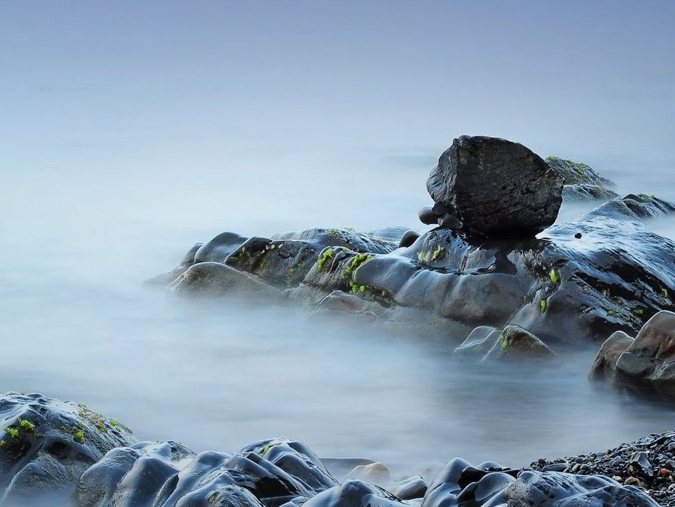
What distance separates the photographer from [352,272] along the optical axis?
11376 mm

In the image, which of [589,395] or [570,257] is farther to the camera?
[570,257]

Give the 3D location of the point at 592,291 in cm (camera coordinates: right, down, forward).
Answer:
(275, 41, 974)

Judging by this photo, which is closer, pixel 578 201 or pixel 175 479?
pixel 175 479

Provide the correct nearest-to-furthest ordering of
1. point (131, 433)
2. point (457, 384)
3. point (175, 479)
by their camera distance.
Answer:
point (175, 479) → point (131, 433) → point (457, 384)

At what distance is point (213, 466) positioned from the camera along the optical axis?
517 cm

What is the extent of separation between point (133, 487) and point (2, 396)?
2.07m

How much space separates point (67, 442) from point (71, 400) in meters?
3.25

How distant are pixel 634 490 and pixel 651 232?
8.87m

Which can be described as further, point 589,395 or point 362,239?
point 362,239

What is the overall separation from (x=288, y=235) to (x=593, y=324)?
5.75m

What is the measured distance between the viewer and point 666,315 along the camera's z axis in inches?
301

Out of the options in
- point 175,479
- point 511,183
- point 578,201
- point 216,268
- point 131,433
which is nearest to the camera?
point 175,479

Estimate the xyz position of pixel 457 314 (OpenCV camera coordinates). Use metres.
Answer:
(1.34, 0.68, 10.12)

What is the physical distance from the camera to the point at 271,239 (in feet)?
43.6

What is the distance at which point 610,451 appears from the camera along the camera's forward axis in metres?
5.35

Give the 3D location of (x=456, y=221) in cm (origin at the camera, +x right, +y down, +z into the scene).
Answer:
(144, -38, 1099)

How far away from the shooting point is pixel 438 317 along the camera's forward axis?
1022cm

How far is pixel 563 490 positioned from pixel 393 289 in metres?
7.31

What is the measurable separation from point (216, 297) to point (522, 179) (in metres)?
4.55

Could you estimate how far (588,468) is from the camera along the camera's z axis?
4986 millimetres

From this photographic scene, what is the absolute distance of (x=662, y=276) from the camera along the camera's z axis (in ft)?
33.6

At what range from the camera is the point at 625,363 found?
7823 mm
